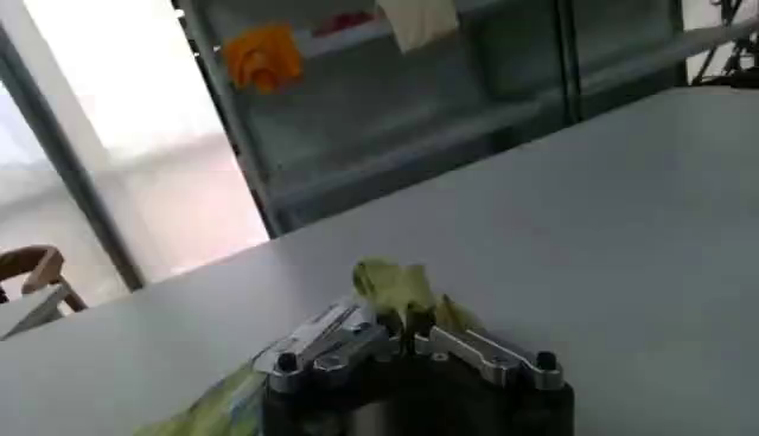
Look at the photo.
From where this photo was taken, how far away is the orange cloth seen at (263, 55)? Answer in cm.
Approx. 99.1 cm
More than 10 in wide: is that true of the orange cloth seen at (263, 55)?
No
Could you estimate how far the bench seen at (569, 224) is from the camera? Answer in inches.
Approx. 15.1 in
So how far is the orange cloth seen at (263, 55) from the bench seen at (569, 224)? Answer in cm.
Approx. 88.8 cm
